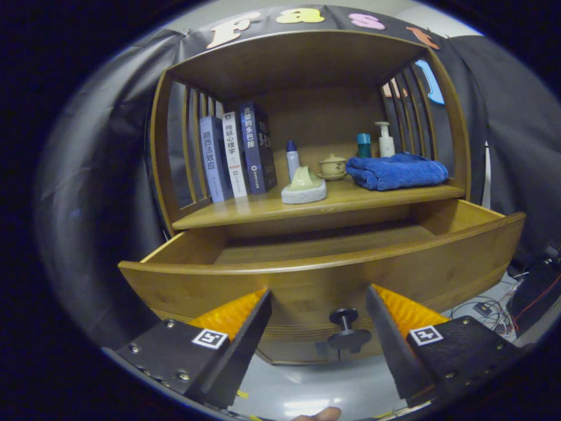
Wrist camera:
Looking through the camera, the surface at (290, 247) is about 0.41 meters away.
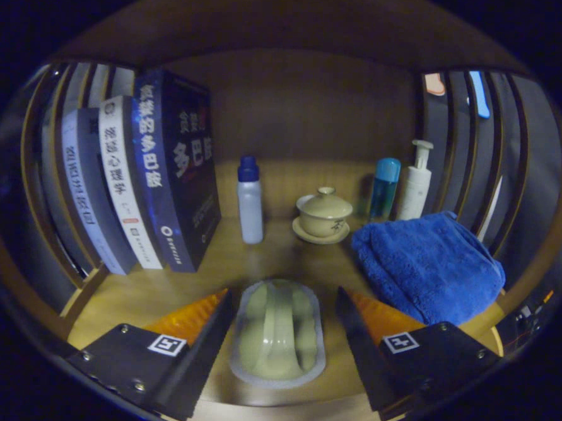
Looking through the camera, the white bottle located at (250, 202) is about 0.26 meters away.
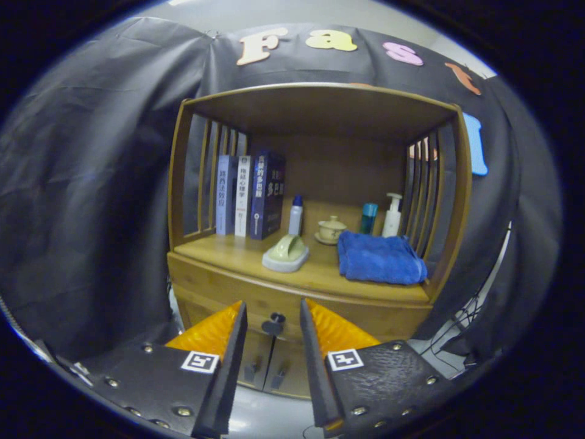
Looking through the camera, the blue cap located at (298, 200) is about 0.57 meters away.
